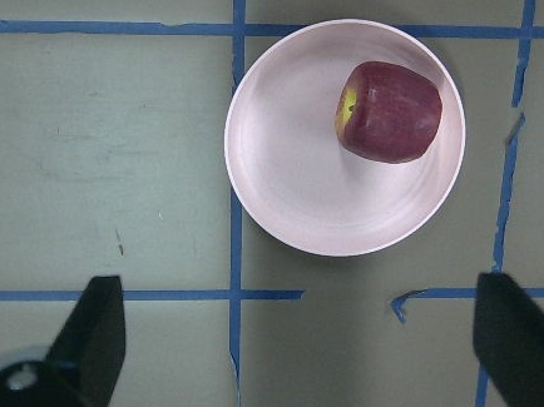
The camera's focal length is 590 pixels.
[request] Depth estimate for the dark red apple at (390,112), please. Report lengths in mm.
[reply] About 417 mm from the camera.
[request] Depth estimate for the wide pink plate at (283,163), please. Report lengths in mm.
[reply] About 501 mm from the camera.
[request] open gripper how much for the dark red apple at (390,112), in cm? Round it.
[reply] I'd estimate 8 cm.
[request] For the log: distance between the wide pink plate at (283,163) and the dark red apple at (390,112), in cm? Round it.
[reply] 12 cm or so.
